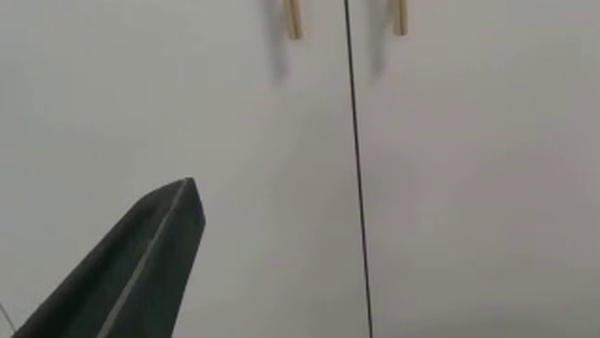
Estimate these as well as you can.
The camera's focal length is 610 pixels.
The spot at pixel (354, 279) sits 632 mm from the camera.
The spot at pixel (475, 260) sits 615 mm from the camera.
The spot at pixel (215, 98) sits 524 mm from the camera.
